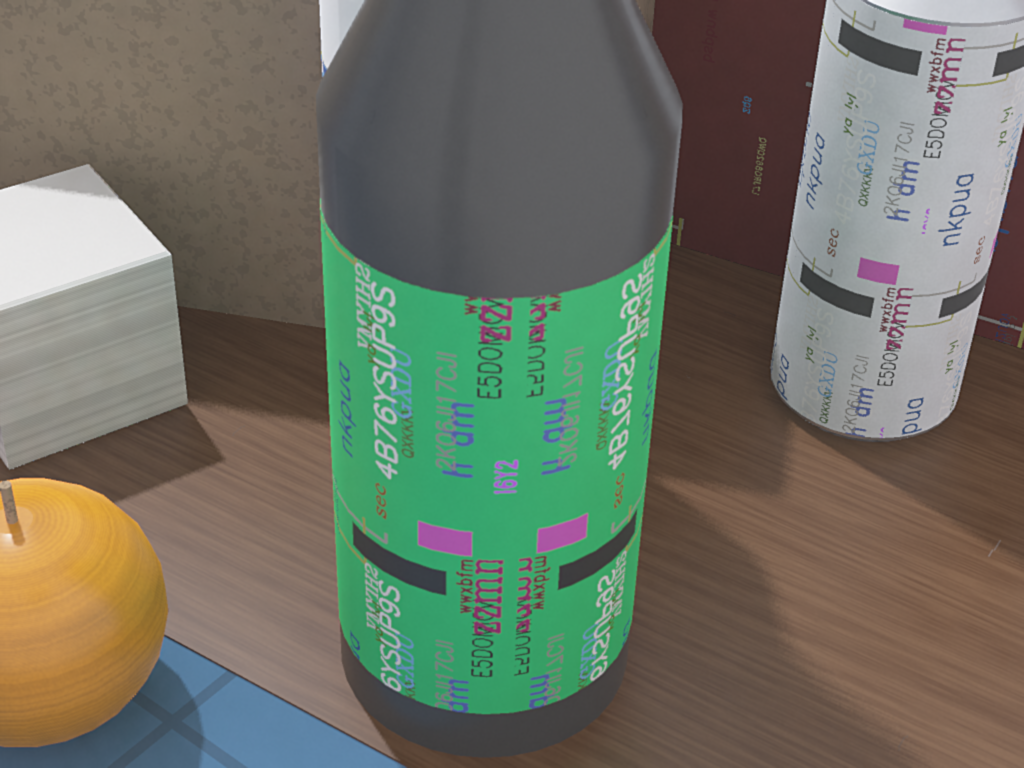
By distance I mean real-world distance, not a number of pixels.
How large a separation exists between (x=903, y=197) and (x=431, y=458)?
15.6 centimetres

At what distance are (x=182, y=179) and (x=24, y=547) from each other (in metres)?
0.159

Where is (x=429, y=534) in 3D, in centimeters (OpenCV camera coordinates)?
(-1.7, 3.1, 36.0)

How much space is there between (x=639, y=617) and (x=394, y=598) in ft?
0.270

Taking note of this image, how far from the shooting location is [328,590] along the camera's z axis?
44.0 cm

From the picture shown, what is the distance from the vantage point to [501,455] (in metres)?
0.344

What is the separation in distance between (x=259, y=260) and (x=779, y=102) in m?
0.158

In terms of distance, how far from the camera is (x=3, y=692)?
368 millimetres

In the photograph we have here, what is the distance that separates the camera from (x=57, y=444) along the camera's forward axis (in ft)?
1.557

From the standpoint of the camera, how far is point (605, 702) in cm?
41.1

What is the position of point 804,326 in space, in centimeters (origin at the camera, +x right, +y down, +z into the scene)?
(7.9, -1.5, 47.6)

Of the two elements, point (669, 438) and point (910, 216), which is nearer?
point (910, 216)

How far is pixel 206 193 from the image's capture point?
0.503 metres

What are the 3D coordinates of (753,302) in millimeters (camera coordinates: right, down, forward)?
(74, -25, 541)

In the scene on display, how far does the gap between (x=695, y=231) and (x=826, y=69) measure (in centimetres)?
12.5

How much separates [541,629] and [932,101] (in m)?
0.157

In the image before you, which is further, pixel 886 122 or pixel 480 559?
pixel 886 122

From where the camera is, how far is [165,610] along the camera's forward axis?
1.302 ft

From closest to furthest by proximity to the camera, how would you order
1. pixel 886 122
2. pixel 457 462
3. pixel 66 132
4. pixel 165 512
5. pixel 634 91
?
pixel 634 91, pixel 457 462, pixel 886 122, pixel 165 512, pixel 66 132

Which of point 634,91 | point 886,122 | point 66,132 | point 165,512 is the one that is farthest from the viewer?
point 66,132

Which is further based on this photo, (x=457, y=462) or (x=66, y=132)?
(x=66, y=132)

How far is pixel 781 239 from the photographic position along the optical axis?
1.781ft

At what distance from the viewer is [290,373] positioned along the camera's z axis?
50.7cm
